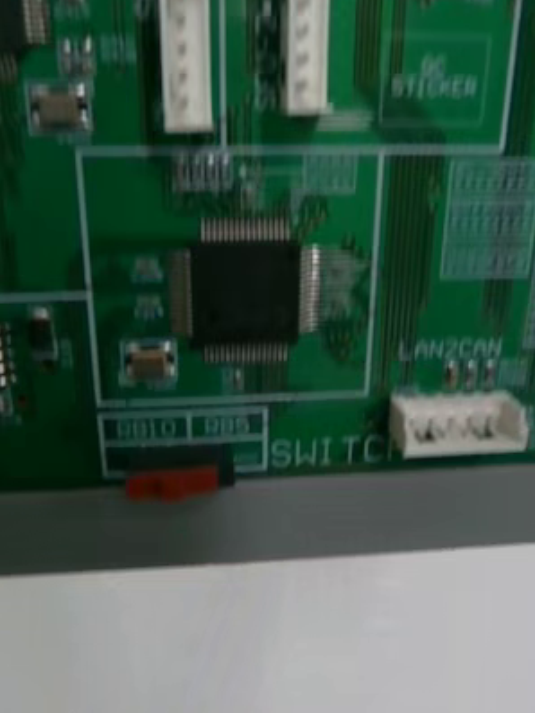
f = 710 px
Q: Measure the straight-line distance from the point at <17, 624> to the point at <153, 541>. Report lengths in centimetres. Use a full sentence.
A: Measured in 3D, the distance from the point at <17, 624> to the point at <153, 541> is 20.3 cm.
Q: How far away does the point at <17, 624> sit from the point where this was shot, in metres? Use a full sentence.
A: The distance from the camera to the point at <17, 624> is 0.246 m.
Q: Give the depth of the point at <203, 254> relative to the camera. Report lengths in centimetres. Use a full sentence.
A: From the lens, the point at <203, 254> is about 6.2 cm away.
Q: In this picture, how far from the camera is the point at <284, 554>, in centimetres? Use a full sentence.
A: The camera sees the point at <284, 554> at a depth of 7.6 cm.
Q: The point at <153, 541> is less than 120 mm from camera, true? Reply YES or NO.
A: YES
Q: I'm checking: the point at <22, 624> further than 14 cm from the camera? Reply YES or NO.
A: YES
